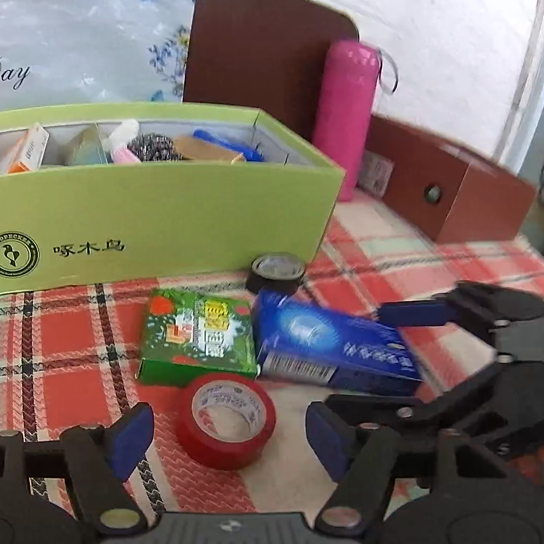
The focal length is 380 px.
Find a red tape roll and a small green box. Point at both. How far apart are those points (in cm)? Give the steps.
Red tape roll: at (233, 391), depth: about 18.9 cm
Small green box: at (194, 334), depth: about 20.7 cm
Gap in the image plane: about 3.6 cm
Depth gap = 20.7 - 18.9 = 1.8 cm
Total distance = sqrt(gap in the image plane^2 + depth gap^2) = sqrt(3.6^2 + 1.8^2) = 4.0 cm
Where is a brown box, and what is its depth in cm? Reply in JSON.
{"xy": [477, 200], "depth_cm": 37.7}
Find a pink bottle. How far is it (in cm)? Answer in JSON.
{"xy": [351, 63], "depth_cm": 32.8}
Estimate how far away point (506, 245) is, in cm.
49.1
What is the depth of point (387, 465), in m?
0.077
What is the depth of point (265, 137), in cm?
34.4
